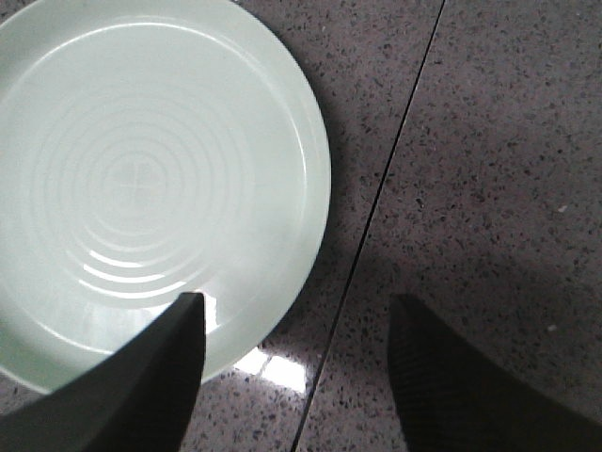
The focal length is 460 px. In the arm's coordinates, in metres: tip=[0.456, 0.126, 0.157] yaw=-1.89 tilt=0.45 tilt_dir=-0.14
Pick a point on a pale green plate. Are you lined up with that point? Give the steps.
Pale green plate: at (142, 188)
Where the gripper would land: (313, 289)
Error right in the picture: about -0.085 m
Error up in the picture: about 0.047 m
Picture right, in the arm's axes = (cos(yaw), sin(yaw)) = (cos(-1.89), sin(-1.89)) = (-0.314, -0.949)
Picture up, in the arm's axes = (-sin(yaw), cos(yaw)) = (0.949, -0.314)
Move = error right * picture right + error up * picture up = -0.085 * (-0.314, -0.949) + 0.047 * (0.949, -0.314) = (0.071, 0.066) m
New position = tip + move = (0.456, 0.126) + (0.071, 0.066) = (0.527, 0.192) m
Distance to move = sqrt(0.071^2 + 0.066^2) = 0.097 m
Lined up (within 0.02 m)? 0.097 >= 0.02, so no
